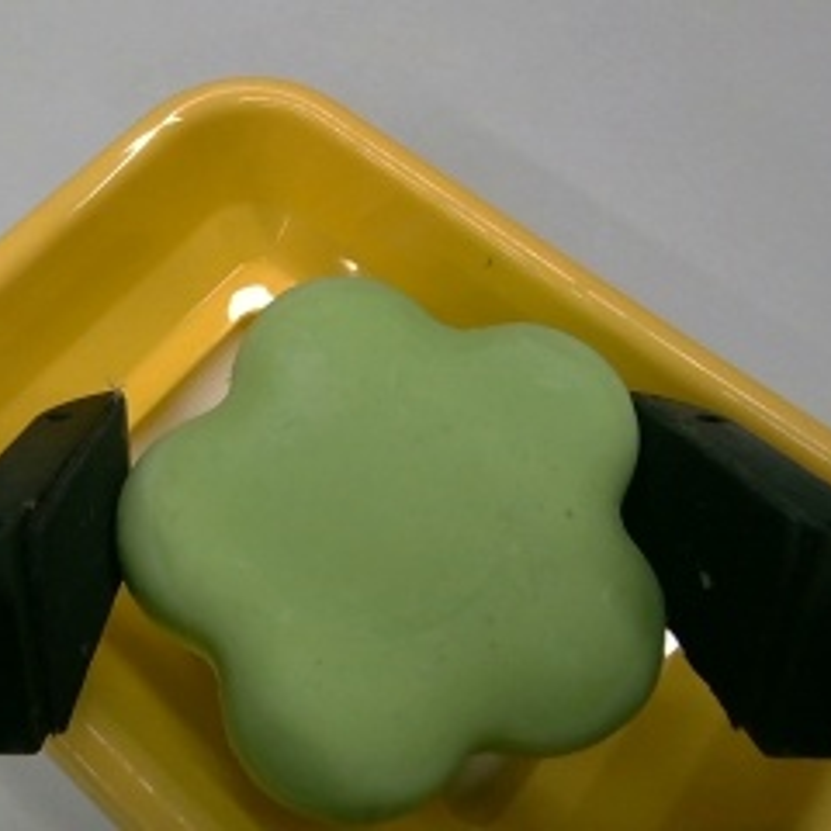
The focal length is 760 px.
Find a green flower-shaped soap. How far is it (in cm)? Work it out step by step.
Position in the image: (389, 541)
Edges: (304, 283), (474, 756)
Apparent span = sqrt((474 - 304)^2 + (756 - 283)^2) = 503 px
True span: about 5.6 cm
Distance from the camera = focal length * true span / apparent span = 760 * 5.6 / 503 = 8.5 cm
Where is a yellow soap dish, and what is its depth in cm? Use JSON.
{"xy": [5, 330], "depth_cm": 11.0}
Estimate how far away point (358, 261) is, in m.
0.13
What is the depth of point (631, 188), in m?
0.15
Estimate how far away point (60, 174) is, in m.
0.16
